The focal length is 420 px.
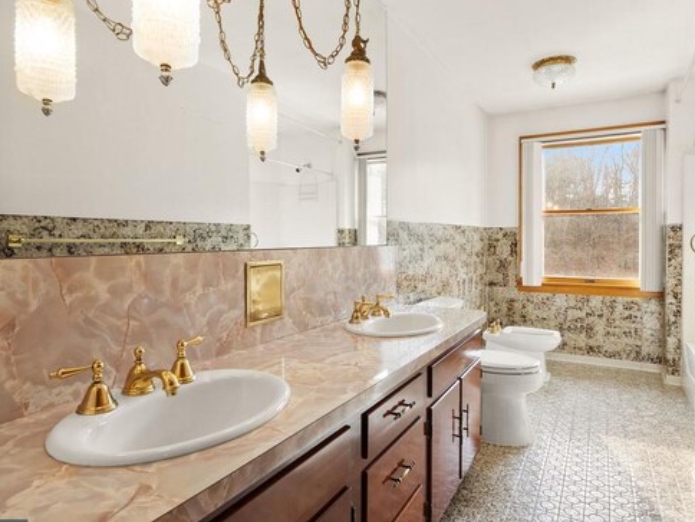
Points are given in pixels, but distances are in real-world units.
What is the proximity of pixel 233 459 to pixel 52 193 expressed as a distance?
74 centimetres

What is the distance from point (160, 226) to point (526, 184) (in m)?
3.70

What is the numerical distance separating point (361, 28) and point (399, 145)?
70 centimetres

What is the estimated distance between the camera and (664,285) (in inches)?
137

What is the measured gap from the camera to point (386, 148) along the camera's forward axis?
2.38m

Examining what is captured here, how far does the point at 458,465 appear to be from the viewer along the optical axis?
1878mm

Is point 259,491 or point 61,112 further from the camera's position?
point 61,112

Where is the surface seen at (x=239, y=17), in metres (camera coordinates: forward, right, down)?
(1.49, -0.38, -0.86)

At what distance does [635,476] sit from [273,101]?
252 cm

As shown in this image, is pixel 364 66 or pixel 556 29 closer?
pixel 364 66

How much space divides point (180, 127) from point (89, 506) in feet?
3.25

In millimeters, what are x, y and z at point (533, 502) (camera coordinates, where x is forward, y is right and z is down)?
(1946, 886, 1138)

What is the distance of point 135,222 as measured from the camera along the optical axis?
1.18m

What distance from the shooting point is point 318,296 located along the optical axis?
1838 mm

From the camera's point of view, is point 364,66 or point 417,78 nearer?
point 364,66

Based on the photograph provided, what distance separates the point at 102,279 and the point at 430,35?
2.48 metres

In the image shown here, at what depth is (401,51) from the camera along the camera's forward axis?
2.58 m

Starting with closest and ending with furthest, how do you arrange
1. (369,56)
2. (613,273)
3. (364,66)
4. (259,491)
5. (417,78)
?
(259,491), (364,66), (369,56), (417,78), (613,273)

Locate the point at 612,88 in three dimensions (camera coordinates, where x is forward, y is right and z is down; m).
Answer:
(3.35, 2.29, -1.49)

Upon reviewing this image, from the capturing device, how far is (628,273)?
12.1 feet

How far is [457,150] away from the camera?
137 inches

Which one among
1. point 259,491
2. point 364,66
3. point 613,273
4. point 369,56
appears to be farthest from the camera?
point 613,273

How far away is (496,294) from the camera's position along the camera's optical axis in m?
4.27
